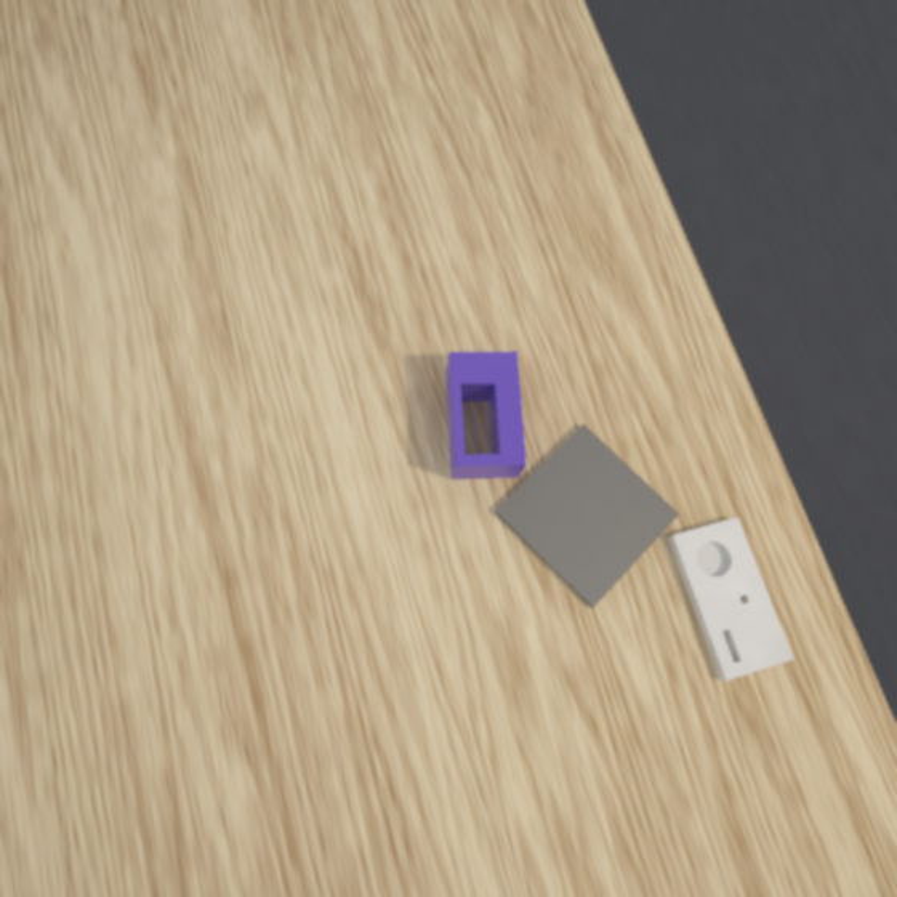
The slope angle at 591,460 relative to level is 0°.
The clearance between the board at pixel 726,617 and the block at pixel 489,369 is 4.5 inches.
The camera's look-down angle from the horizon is 73°.
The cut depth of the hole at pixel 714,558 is 0.3 inches.
